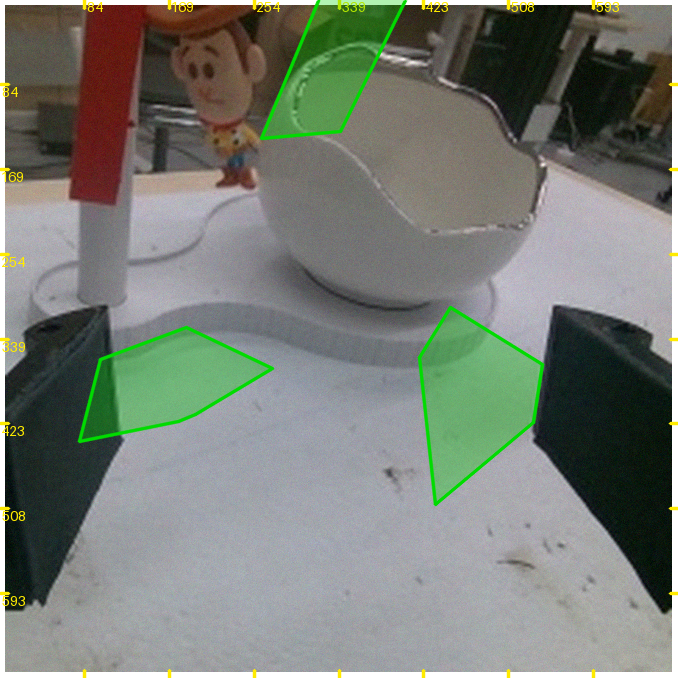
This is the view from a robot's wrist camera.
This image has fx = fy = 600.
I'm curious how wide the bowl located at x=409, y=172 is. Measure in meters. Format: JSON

{"result_m": 0.124}

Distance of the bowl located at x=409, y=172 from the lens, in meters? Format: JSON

{"result_m": 0.330}

